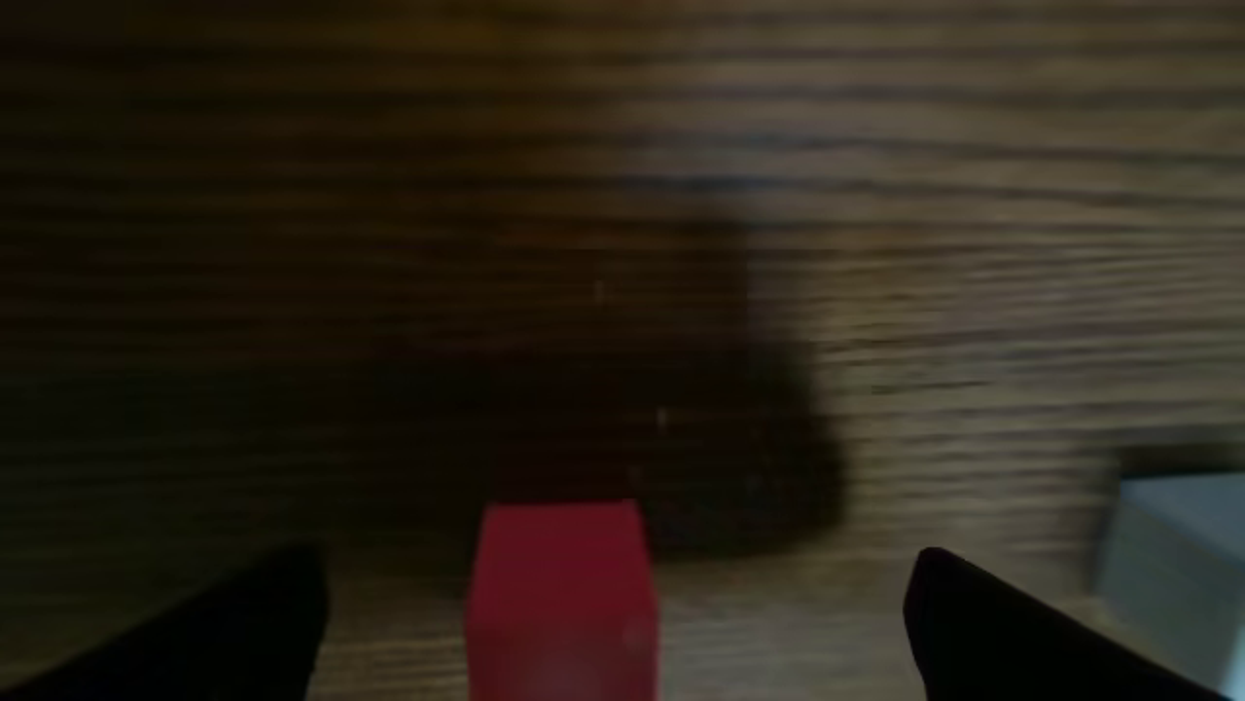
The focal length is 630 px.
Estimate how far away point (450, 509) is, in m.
0.107
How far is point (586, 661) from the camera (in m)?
0.085
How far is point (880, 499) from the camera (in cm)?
11.2
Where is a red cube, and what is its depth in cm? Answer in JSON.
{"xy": [565, 600], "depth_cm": 8.7}
